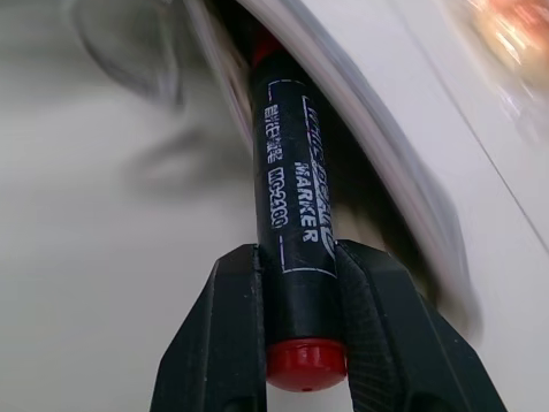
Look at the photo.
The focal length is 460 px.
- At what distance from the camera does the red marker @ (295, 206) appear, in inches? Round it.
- 4 in
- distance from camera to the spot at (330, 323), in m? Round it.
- 0.08 m
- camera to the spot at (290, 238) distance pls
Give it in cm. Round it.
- 10 cm
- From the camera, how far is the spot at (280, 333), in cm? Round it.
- 8 cm
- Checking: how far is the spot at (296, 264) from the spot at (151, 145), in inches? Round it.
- 4 in
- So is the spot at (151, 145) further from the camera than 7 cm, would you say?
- yes
